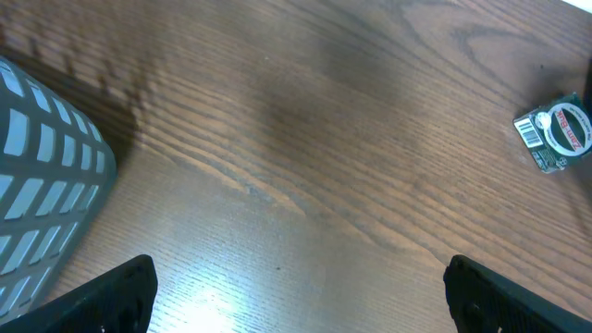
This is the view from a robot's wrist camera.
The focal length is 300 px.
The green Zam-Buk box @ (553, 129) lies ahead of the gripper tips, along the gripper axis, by 0.223m.
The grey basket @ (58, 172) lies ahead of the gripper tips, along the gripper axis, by 0.093m.
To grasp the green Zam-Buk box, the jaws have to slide right.
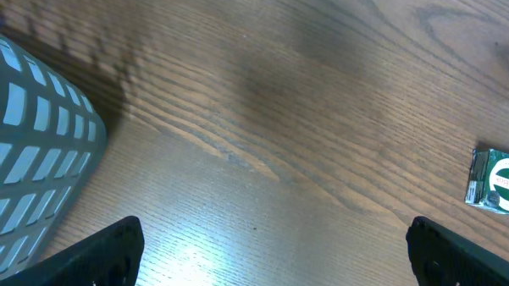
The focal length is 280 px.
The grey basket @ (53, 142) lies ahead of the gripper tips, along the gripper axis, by 0.093m.
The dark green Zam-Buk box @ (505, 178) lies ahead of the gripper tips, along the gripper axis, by 0.173m.
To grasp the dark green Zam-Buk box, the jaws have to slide right.
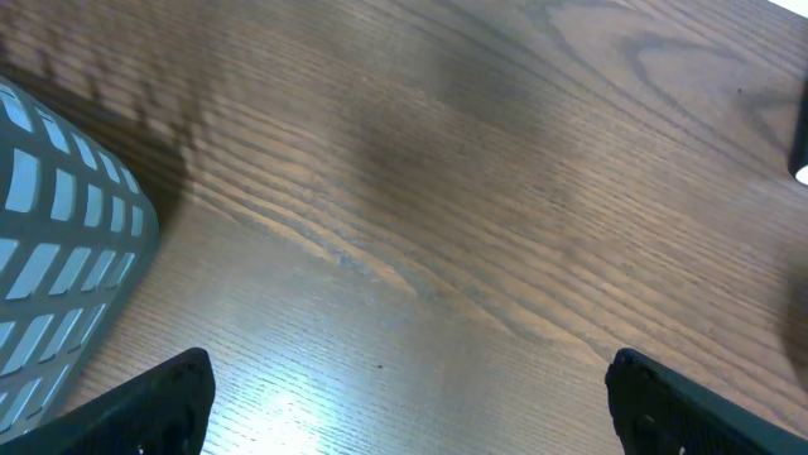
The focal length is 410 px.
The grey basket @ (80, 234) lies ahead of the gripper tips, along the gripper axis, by 0.094m.
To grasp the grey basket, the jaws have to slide left.
